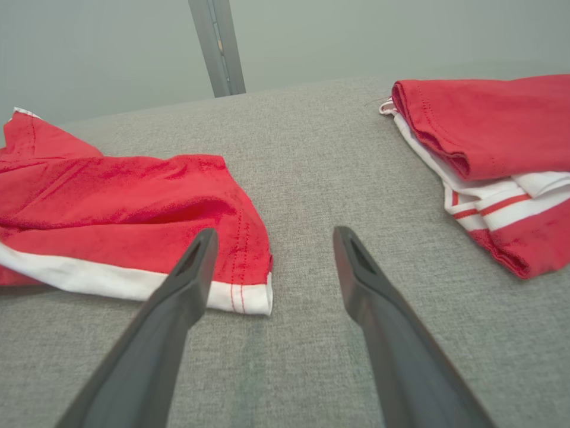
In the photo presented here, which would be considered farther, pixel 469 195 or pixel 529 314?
pixel 469 195

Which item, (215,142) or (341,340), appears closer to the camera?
(341,340)

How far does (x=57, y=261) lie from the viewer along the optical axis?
0.15 meters

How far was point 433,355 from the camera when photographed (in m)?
0.07

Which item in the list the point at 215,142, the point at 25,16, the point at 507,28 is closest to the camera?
the point at 215,142

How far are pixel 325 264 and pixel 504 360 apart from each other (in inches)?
3.41

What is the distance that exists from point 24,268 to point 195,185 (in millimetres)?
105

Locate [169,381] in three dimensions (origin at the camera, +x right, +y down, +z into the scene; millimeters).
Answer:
(-26, 38, 65)

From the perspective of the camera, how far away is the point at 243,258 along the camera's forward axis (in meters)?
0.15

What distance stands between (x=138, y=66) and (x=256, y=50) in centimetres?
25.7

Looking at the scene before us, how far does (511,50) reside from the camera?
67.8cm

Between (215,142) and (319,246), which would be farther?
(215,142)

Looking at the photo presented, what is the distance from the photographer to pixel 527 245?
0.15 metres

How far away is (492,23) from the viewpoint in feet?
2.08

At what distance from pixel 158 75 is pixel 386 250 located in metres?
0.66

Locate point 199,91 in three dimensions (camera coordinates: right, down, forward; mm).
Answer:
(-196, -283, 660)

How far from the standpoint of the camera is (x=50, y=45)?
0.56 m

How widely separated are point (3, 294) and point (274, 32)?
0.63 m

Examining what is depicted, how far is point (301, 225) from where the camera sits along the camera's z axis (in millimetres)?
184

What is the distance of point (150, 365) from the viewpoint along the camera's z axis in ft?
0.20

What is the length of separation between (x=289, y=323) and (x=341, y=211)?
7.9cm

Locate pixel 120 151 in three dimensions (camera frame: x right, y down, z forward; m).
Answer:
(-0.161, -0.061, 0.274)

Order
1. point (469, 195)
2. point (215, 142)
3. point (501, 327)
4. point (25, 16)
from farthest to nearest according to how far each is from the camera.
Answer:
point (25, 16)
point (215, 142)
point (469, 195)
point (501, 327)
